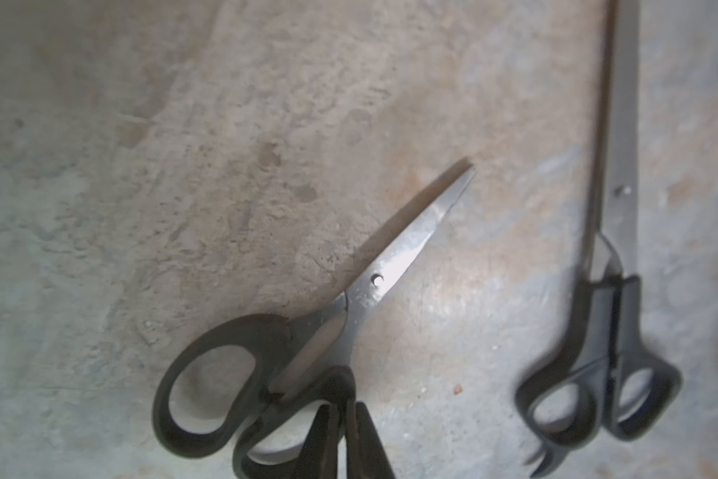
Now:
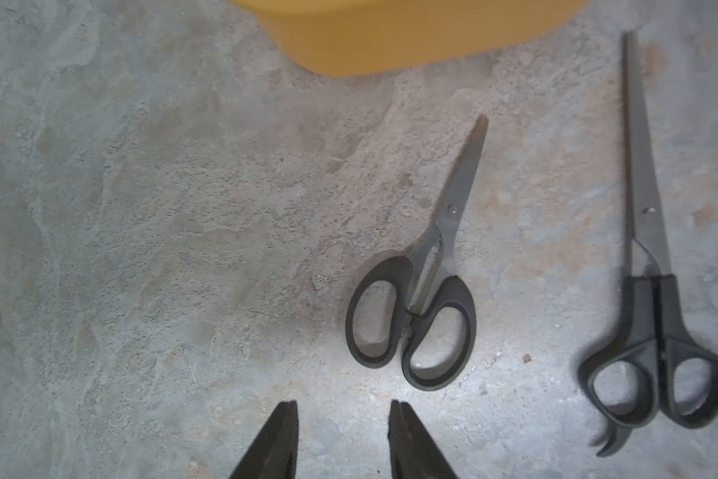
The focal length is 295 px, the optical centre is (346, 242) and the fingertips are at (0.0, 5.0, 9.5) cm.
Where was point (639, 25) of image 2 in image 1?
out of view
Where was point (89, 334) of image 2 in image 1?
out of view
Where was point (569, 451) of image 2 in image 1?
[500, 474]
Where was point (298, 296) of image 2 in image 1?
[121, 356]
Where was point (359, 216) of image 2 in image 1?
[198, 223]
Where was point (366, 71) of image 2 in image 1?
out of view
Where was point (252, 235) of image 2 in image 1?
[5, 270]
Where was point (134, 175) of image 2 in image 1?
out of view
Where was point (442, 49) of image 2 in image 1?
out of view
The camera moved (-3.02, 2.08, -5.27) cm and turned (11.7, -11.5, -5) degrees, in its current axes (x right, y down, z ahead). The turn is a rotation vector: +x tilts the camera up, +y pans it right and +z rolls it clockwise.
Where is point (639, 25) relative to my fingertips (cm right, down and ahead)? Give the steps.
In image 1: out of view, so can't triangulate
Estimated depth ≈ 11.6 cm
Right of the camera ≈ 11.5 cm
Down from the camera ≈ -8.0 cm
Offset = (right, down, depth) − fingertips = (11.5, -8.0, 11.6) − (0.0, 5.0, 9.5) = (11.5, -13.0, 2.1) cm
Between the fingers? no
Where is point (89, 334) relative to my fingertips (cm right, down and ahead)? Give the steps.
In image 1: out of view, so can't triangulate
Estimated depth ≈ 17.0 cm
Right of the camera ≈ -14.8 cm
Down from the camera ≈ 4.9 cm
Offset = (right, down, depth) − fingertips = (-14.8, 4.9, 17.0) − (0.0, 5.0, 9.5) = (-14.8, -0.1, 7.5) cm
Between the fingers? no
